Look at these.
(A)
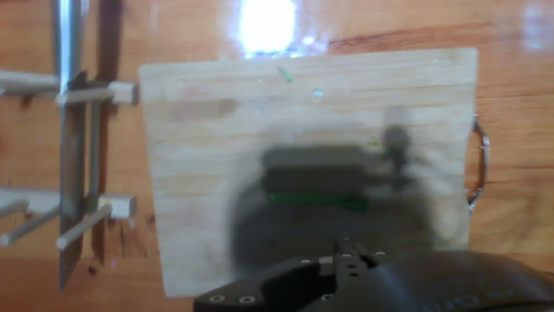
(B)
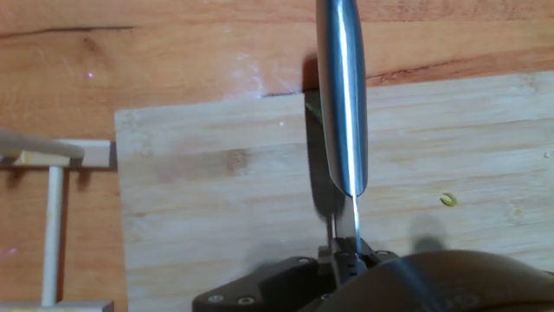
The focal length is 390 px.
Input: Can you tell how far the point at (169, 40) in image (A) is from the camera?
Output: That's 39.3 cm.
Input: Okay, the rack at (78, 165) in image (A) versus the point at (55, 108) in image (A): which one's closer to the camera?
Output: The nearer one is the rack at (78, 165) in image (A).
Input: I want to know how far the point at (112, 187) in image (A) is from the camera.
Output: 42.0 cm, roughly.
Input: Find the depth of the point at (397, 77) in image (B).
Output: 30.7 cm, roughly.
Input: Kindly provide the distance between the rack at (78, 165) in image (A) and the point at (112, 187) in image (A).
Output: They're about 7.9 cm apart.
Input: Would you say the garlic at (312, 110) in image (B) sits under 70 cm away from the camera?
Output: Yes.
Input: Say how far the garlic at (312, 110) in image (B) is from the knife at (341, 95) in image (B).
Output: Approximately 10.0 cm.
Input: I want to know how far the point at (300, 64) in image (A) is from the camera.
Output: 38.4 cm or so.
